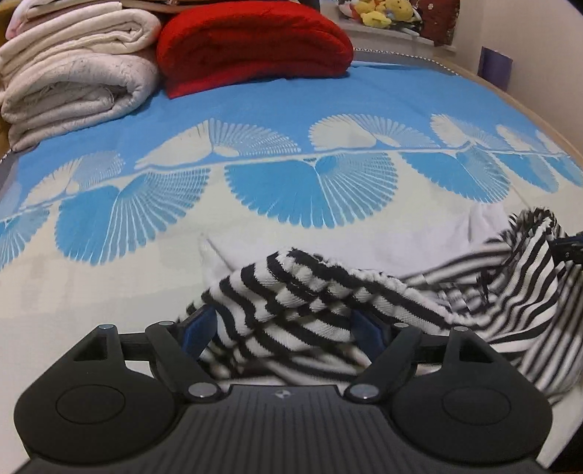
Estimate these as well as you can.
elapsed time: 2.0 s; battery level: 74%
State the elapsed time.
2.0 s
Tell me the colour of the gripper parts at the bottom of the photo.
The gripper parts are black.
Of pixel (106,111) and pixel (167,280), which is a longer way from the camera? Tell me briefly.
Pixel (106,111) is further away.
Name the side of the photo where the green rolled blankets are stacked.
The left, but they're white, not green.
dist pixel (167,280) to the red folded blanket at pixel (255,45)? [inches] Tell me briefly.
Looks like 25.5 in.
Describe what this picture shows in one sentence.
A bed with a patterned sheet has a crumpled black-and-white cloth on it, with folded blankets at the far side and dark gripper parts in the foreground.
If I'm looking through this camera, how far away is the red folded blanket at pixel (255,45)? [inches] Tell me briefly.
Its depth is about 23.6 in.
